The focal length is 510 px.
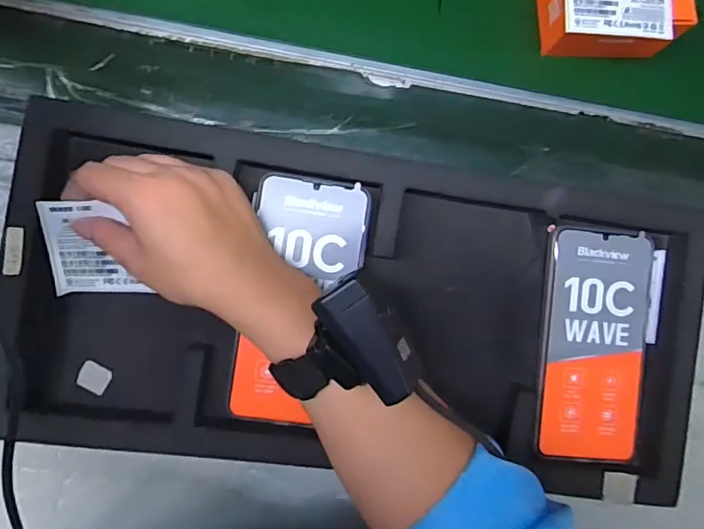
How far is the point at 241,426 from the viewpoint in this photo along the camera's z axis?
35.8 centimetres

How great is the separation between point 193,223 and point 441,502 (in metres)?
0.213

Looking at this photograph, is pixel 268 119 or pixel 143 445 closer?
pixel 143 445

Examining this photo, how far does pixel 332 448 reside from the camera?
307 mm

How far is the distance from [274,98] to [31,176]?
170 millimetres

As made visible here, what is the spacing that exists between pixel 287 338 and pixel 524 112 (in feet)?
0.861

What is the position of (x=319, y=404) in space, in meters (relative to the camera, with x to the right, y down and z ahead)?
(-0.019, 0.082, 0.302)

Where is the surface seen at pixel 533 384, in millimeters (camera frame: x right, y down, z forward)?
(135, 88, 370)

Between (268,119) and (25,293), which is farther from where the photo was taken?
(268,119)

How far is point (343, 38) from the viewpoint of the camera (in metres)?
0.530

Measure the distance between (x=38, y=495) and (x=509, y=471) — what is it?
0.323 m

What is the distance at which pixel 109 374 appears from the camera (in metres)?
0.365

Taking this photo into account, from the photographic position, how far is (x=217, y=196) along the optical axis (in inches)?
12.08

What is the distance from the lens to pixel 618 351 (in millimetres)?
368

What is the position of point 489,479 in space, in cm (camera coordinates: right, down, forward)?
(8.0, 12.4, 29.4)

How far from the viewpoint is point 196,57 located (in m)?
0.384

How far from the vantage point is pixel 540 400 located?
1.217 feet

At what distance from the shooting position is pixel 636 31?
36.3cm

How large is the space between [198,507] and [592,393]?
0.300m

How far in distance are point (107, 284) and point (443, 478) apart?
0.827 ft

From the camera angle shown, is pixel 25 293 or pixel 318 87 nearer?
pixel 25 293
